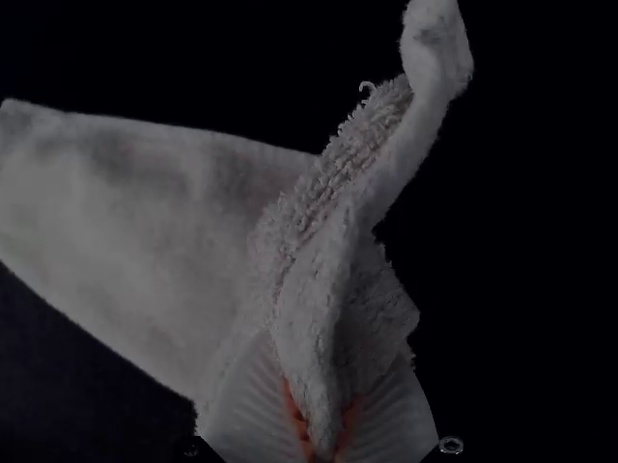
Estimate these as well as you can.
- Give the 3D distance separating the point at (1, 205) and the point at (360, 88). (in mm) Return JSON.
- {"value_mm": 158}
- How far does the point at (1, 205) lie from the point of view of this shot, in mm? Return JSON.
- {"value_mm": 167}
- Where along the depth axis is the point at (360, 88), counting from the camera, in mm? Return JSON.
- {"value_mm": 224}
